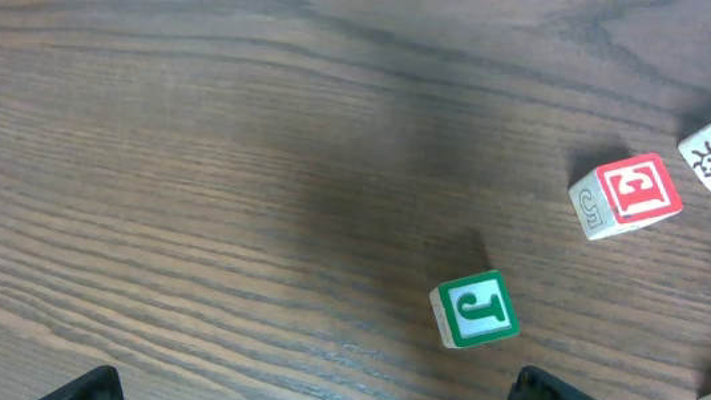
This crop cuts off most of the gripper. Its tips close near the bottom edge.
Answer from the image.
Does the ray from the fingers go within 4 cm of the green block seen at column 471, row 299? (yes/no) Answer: No.
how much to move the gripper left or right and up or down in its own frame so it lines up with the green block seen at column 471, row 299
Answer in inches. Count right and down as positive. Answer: [2.9, 1.5]
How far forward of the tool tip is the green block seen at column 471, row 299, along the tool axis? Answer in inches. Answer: 3.7
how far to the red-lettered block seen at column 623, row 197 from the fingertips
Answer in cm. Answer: 18.6
